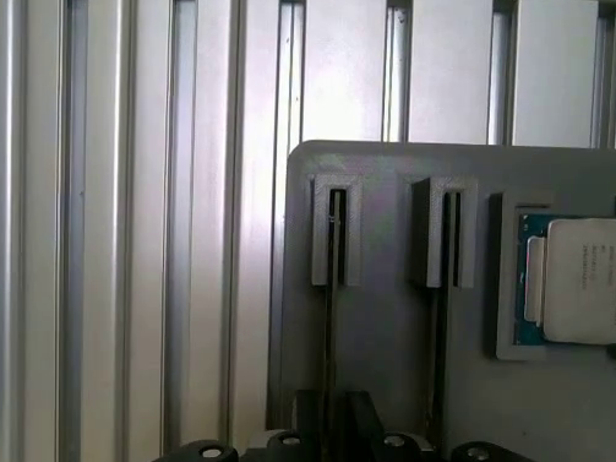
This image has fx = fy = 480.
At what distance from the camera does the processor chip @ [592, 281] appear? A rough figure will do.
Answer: The processor chip @ [592, 281] lies at roughly 163 millimeters from the camera.
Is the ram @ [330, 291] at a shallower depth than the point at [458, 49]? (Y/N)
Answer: Y
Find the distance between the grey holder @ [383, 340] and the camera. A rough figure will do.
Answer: The depth at the grey holder @ [383, 340] is 173 millimeters.
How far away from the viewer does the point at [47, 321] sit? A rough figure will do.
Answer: The distance between the lens and the point at [47, 321] is 176 millimeters.
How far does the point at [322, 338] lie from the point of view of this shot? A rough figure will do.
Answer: The point at [322, 338] sits 173 millimeters from the camera.
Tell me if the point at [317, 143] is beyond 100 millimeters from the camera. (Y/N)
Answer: Y
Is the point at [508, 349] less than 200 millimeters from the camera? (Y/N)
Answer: Y
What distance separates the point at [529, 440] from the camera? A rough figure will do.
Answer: From where the picture was taken, the point at [529, 440] is about 174 millimeters away.
